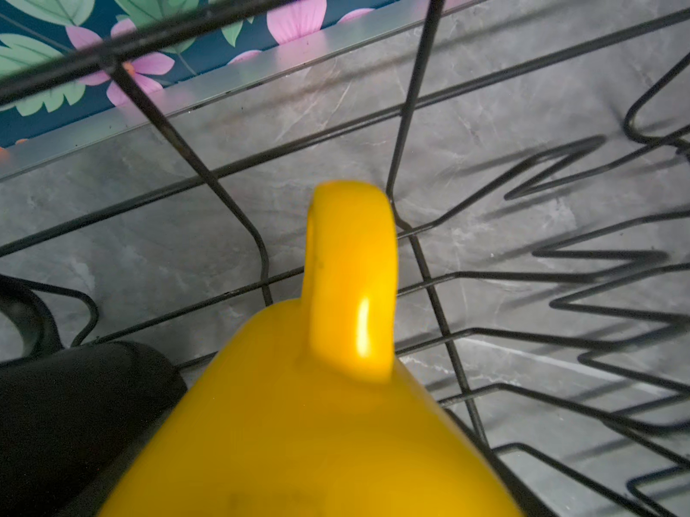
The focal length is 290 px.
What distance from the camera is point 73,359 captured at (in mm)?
96

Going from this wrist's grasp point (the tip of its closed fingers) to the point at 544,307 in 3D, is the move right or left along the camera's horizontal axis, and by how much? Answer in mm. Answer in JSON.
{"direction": "right", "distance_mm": 120}

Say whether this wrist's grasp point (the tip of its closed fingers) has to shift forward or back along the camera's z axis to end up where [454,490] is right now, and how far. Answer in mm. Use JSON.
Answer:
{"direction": "back", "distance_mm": 47}

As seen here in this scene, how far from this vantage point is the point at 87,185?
0.565ft

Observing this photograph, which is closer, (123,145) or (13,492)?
(13,492)

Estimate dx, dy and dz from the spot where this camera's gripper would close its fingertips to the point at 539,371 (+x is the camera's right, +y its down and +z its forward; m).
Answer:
(0.114, 0.004, 0.074)

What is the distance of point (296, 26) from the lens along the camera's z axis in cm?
20.4

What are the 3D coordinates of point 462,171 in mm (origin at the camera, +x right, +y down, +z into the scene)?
(68, -48, 183)

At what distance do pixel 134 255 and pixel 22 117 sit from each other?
13.3 centimetres

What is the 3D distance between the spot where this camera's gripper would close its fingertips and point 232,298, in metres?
0.095

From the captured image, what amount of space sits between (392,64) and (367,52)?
0.018m

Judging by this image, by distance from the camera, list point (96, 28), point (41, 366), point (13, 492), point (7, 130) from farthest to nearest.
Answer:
1. point (7, 130)
2. point (96, 28)
3. point (41, 366)
4. point (13, 492)

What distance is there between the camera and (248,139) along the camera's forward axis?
0.596ft

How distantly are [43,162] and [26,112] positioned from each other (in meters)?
0.033

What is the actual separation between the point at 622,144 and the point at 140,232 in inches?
11.52

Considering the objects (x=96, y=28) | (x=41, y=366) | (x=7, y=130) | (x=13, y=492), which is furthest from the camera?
(x=7, y=130)

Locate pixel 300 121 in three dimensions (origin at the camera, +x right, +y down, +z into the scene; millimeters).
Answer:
(-30, -83, 185)

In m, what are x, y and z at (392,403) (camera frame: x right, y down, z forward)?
(0.009, 0.026, 0.057)

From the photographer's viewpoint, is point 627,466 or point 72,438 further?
point 627,466

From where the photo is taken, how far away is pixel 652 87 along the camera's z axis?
19.6 centimetres

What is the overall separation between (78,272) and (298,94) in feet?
0.579

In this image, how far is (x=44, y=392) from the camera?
7.6cm

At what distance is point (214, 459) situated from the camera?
4.5cm

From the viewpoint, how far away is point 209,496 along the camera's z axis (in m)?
0.041

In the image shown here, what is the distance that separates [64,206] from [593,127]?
0.332 metres

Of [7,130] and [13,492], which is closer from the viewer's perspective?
[13,492]

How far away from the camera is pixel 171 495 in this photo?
4.1cm
